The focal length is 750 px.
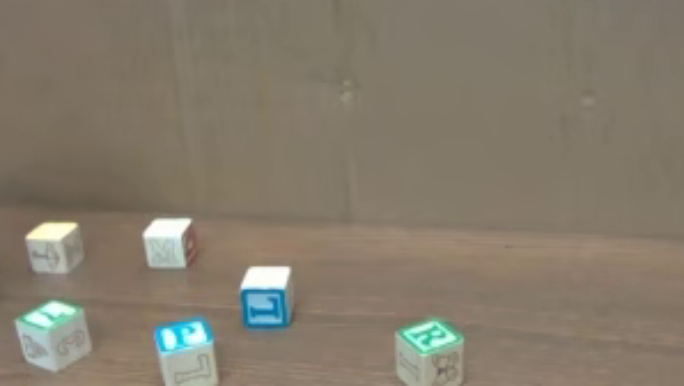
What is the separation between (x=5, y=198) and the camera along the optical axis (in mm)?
749

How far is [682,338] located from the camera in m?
0.45

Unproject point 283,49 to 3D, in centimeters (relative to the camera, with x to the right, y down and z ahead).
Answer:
(-4.6, -11.4, 61.6)

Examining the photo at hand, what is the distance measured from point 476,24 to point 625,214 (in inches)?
7.64

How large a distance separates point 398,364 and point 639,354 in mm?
149

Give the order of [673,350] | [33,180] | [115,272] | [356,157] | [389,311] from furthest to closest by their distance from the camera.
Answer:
1. [33,180]
2. [356,157]
3. [115,272]
4. [389,311]
5. [673,350]

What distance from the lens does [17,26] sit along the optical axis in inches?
26.59

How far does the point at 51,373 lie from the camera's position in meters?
0.46

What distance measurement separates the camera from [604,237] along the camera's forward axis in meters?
0.60

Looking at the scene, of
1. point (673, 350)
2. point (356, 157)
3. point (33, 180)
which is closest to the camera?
point (673, 350)

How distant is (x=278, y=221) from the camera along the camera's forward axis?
2.195 ft

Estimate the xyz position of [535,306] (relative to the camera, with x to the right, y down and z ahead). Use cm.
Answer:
(13.4, 7.8, 50.0)

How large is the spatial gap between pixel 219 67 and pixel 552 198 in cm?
29.5

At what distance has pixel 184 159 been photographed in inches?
26.62

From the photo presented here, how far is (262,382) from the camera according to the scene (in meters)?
0.43

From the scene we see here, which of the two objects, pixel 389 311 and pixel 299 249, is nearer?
pixel 389 311

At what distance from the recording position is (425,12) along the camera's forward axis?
1.887ft

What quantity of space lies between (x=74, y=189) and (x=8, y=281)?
0.15 metres

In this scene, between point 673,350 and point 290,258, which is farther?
point 290,258

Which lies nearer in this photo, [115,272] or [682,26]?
[682,26]

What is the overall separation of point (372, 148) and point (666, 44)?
0.24 m

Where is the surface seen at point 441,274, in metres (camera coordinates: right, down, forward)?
(0.076, 0.062, 0.553)

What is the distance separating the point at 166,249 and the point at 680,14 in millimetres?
416
